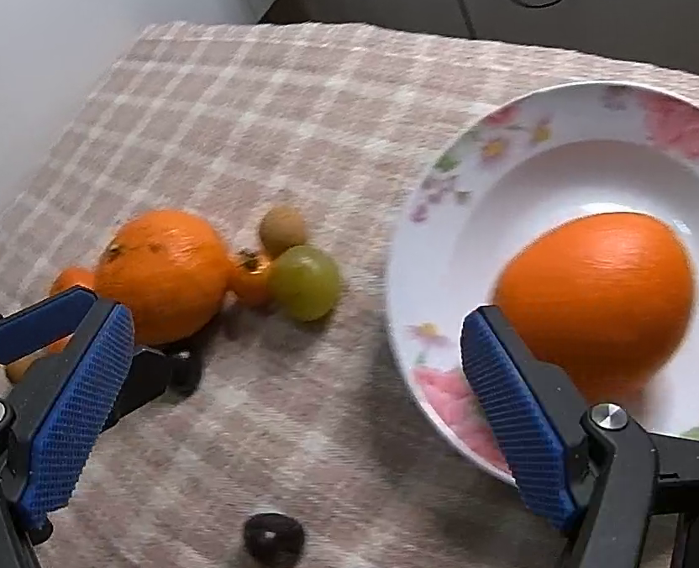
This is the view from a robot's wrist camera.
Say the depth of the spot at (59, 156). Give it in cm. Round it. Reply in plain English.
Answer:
The spot at (59, 156) appears at a camera distance of 39 cm.
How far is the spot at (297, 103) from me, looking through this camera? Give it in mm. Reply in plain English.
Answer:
Along the camera's viewing axis, the spot at (297, 103) is 317 mm out.
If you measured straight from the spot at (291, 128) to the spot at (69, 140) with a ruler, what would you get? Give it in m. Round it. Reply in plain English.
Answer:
As the crow flies, the spot at (291, 128) to the spot at (69, 140) is 0.22 m.
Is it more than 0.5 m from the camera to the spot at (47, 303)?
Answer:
no
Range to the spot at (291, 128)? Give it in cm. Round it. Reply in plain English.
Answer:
From the lens, the spot at (291, 128) is about 31 cm away.
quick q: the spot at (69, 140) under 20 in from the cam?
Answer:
yes
